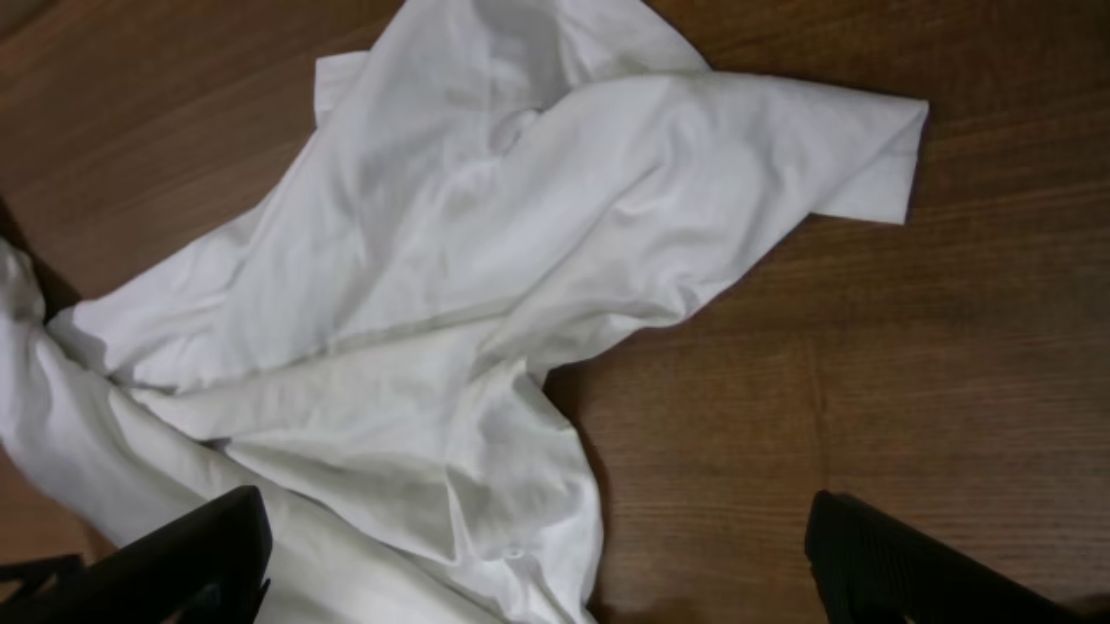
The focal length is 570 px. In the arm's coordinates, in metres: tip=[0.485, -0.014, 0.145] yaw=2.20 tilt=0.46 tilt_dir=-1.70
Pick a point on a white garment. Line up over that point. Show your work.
White garment: pixel (545, 181)
Going straight down, the gripper lands at: (675, 352)
Gap right in the picture ≈ -0.058 m
Gap up in the picture ≈ 0.075 m
Picture right, in the arm's axes = (cos(yaw), sin(yaw)) = (cos(2.20), sin(2.20)) = (-0.589, 0.808)
Picture up, in the arm's axes = (-sin(yaw), cos(yaw)) = (-0.808, -0.589)
Move = gap right * picture right + gap up * picture up = -0.058 * (-0.589, 0.808) + 0.075 * (-0.808, -0.589) = (-0.026, -0.091) m
Goal = tip + move = (0.485, -0.014) + (-0.026, -0.091) = (0.459, -0.105) m
Distance to move = sqrt((-0.026)^2 + (-0.091)^2) = 0.095 m
Lined up before the move (within 0.02 m)? 0.095 >= 0.02, so no
